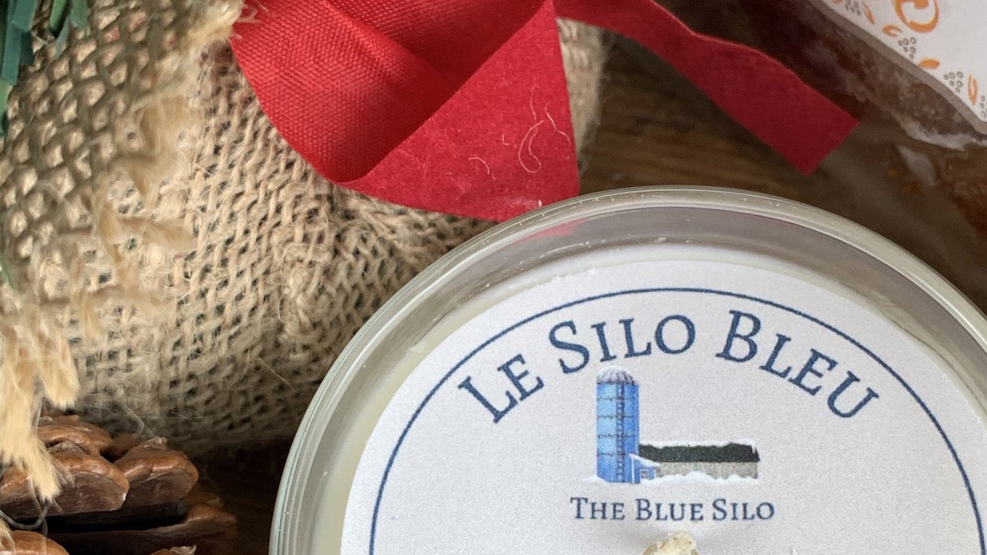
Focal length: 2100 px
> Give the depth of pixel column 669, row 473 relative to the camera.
about 10.3 inches
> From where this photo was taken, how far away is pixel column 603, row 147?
about 12.1 inches
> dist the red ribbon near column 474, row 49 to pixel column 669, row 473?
about 2.3 inches
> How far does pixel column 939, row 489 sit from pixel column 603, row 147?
about 3.1 inches
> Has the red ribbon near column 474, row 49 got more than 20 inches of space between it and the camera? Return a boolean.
false
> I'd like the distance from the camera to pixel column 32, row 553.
about 9.3 inches
